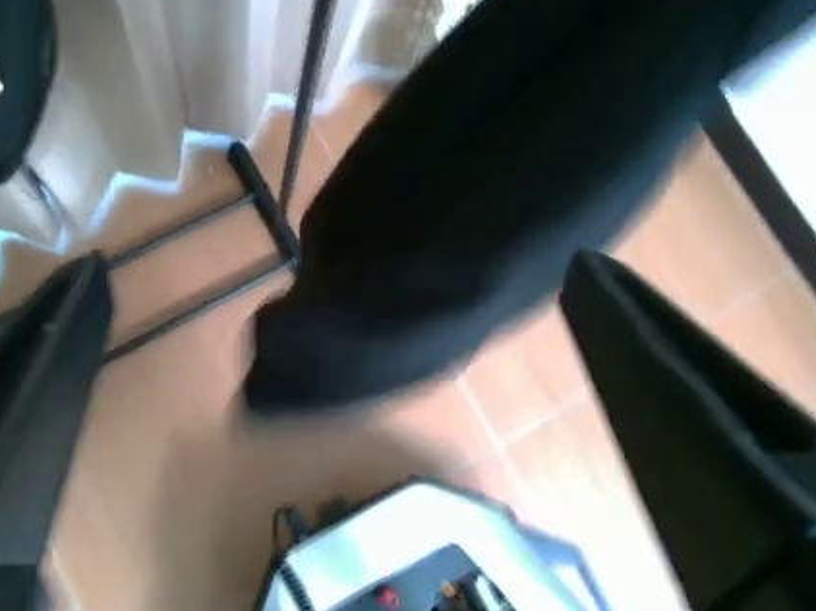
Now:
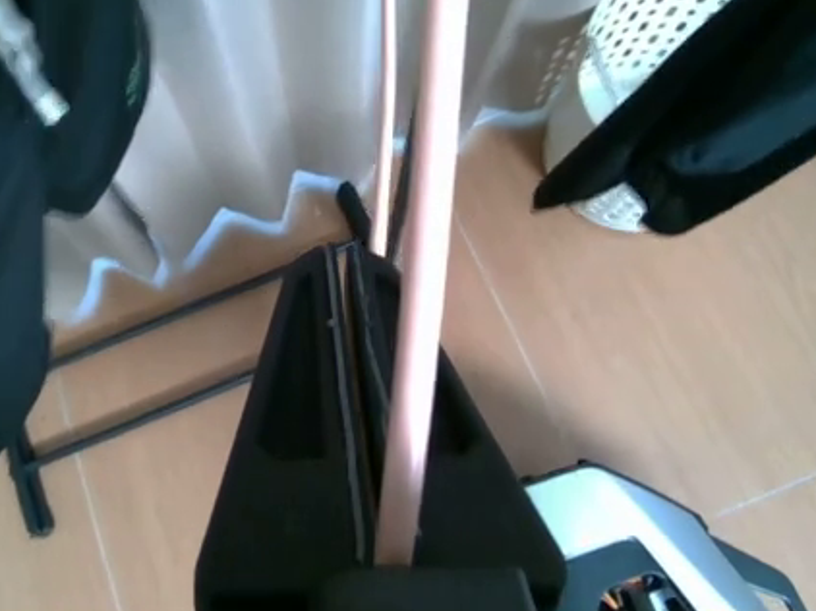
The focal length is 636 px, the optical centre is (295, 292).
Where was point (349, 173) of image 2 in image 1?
[238, 131]
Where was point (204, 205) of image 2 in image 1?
[101, 171]
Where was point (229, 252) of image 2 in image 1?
[127, 215]
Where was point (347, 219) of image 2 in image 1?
[238, 175]
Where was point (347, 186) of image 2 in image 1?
[237, 144]
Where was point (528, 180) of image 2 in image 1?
hidden
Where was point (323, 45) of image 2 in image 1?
[210, 11]
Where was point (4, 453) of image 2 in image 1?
out of view
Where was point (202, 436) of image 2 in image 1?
[121, 391]
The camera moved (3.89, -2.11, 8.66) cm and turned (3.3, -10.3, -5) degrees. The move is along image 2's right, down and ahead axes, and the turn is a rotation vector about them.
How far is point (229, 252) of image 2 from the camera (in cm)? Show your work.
In image 1: (127, 215)
Lens distortion: small
With the camera's turn undone = (127, 215) rotated by (-3.3, 10.3, 5) degrees = (251, 245)
Parallax in x = 251 - 229 = 22 px
Pixels from centre = 251 - 295 = -44 px
Depth = (focal length × move right - pixels from centre × move ahead) / parallax = (636 × 3.89 - (-44) × 8.66) / 22 = (2474.04 - (-381.04)) / 22 = 2855.08 / 22 = 129.8 cm
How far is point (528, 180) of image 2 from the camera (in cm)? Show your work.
In image 1: hidden, so can't triangulate
Estimated depth ≈ 126.5 cm
